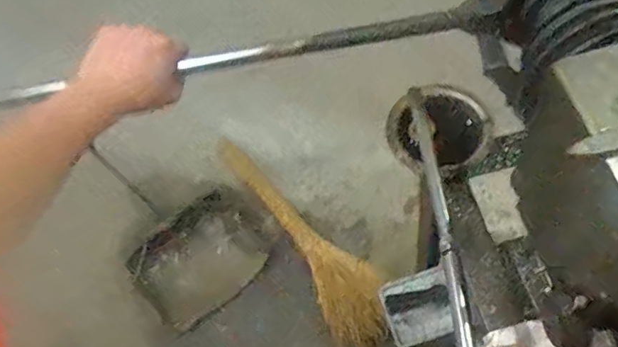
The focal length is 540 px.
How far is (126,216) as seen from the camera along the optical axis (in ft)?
4.447

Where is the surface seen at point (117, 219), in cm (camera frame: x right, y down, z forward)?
(-42.8, 11.2, 132.9)

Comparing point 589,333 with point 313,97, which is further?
point 313,97

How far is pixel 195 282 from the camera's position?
1.442m

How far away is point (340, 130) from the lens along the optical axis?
1.665m

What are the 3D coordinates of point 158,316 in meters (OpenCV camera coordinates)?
(-0.361, 0.356, 1.382)

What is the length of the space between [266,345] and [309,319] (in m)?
0.122

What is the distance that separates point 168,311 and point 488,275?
979 millimetres

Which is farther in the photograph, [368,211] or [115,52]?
[368,211]

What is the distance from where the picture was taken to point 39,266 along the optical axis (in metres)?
1.246

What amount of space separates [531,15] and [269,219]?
1.061 metres

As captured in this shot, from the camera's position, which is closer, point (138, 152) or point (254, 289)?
point (254, 289)

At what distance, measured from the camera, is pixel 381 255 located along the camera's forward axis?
1489mm

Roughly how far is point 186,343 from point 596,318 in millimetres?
1095

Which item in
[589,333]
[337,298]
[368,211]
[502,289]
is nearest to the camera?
[589,333]

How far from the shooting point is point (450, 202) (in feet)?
2.243

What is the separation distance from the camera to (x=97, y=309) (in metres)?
1.317

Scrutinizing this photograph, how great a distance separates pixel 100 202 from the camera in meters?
1.282

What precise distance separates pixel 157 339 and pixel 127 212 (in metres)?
0.316

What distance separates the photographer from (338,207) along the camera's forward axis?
1.529 metres

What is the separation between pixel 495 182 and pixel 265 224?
2.895 ft

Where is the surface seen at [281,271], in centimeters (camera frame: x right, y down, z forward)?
(-6.8, 25.6, 141.7)

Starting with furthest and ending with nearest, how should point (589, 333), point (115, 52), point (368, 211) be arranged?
point (368, 211), point (115, 52), point (589, 333)
